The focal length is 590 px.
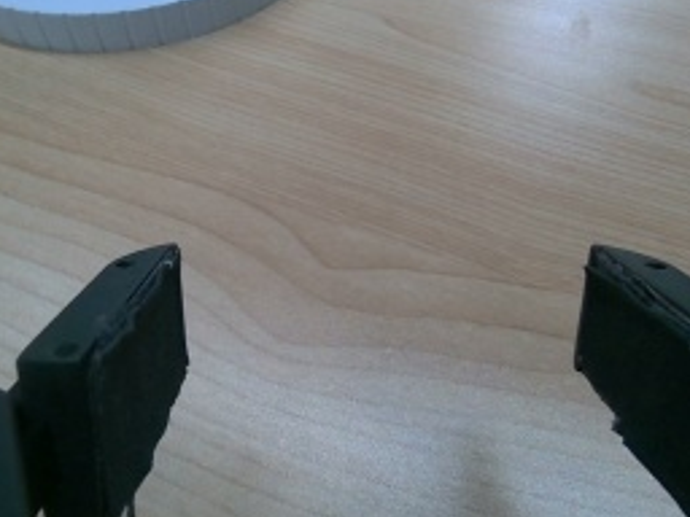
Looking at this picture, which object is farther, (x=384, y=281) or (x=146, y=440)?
(x=384, y=281)

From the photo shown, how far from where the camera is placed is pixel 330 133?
18.8cm

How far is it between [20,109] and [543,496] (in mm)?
193

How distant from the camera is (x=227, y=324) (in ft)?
0.496

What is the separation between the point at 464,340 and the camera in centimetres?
15.0

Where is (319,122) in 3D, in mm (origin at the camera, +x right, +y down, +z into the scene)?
(-8, -44, 190)

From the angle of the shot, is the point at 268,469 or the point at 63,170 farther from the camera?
the point at 63,170

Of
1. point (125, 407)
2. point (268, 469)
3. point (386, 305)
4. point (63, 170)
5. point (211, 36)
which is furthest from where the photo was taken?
point (211, 36)

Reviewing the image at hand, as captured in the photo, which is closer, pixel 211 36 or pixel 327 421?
pixel 327 421

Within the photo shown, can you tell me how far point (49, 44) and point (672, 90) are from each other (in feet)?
0.721

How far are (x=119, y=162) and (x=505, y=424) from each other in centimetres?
13.4

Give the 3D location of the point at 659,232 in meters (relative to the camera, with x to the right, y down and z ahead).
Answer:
(0.090, -0.007, 0.170)

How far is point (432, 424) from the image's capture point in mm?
139

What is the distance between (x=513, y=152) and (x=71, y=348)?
0.499 ft

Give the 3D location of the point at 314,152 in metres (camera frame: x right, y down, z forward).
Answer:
(-0.010, -0.034, 0.184)

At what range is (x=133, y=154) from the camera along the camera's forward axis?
182mm

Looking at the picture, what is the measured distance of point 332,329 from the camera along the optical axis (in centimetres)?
15.1

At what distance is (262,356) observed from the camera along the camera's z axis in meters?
0.147

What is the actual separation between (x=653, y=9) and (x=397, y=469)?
0.665ft

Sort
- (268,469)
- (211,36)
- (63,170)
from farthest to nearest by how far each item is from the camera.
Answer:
(211,36), (63,170), (268,469)

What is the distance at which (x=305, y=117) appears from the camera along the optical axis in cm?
19.2

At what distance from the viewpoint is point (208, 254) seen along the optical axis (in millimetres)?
162

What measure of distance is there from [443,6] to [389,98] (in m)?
0.056
